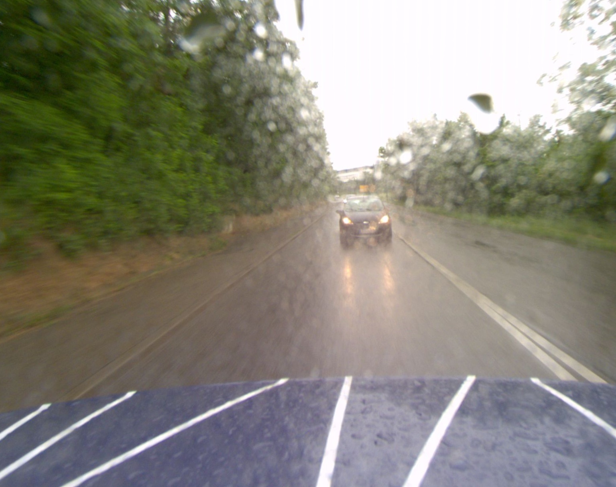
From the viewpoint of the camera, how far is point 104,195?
8069 millimetres

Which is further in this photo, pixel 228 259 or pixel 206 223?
pixel 206 223

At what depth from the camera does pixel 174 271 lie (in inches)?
366

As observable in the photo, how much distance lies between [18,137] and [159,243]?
409cm

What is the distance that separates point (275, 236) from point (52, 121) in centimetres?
912

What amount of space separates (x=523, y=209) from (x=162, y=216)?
15680 millimetres

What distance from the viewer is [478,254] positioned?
897 cm

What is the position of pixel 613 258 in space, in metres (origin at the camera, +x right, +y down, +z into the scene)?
(7.04, 0.36, 7.67)

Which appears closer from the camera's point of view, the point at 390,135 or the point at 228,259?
the point at 228,259

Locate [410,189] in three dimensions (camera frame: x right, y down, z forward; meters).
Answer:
(13.14, -6.76, 44.01)

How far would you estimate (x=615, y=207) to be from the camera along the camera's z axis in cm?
1174

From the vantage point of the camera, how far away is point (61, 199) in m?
6.65

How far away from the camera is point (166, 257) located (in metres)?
9.66

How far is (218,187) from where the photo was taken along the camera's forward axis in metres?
13.9

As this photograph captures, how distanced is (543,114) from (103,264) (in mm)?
22081

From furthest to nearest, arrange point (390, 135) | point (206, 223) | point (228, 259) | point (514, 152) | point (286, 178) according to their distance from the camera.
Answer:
1. point (390, 135)
2. point (286, 178)
3. point (514, 152)
4. point (206, 223)
5. point (228, 259)

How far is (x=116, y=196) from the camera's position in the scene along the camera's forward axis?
312 inches

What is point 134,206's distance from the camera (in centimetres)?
852

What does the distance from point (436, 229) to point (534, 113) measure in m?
10.6

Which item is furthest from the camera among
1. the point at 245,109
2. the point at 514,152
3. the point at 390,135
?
the point at 390,135

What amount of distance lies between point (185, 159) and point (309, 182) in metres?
33.4

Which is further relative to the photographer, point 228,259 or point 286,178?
point 286,178

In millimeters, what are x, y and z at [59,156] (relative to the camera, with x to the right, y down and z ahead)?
(-4737, -1717, 7466)
